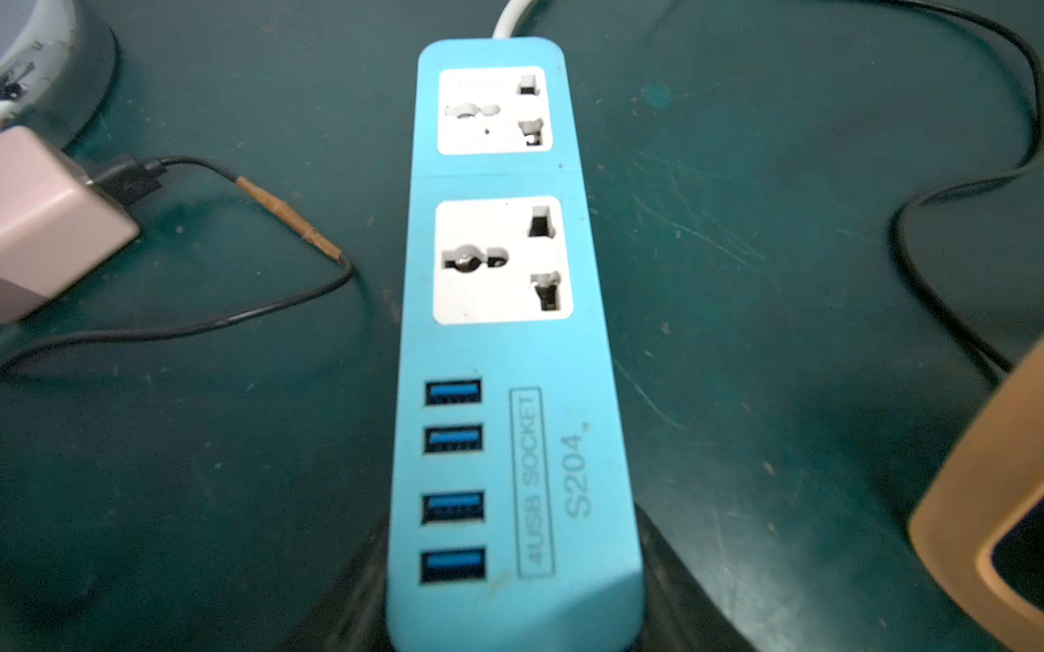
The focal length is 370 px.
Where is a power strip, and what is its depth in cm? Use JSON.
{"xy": [509, 350], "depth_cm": 7.9}
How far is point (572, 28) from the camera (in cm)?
16.2
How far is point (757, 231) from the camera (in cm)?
12.7
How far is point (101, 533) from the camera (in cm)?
9.2
